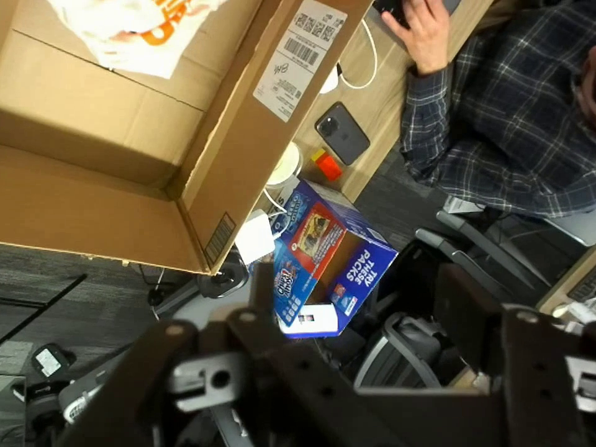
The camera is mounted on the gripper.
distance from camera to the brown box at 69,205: 24.5 inches.
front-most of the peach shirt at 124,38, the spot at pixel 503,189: The peach shirt at 124,38.
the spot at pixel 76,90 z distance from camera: 26.8 inches.
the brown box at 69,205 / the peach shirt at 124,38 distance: 9.9 inches.
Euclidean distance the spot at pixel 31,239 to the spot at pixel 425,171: 32.9 inches.
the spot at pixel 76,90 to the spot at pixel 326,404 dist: 28.7 inches.
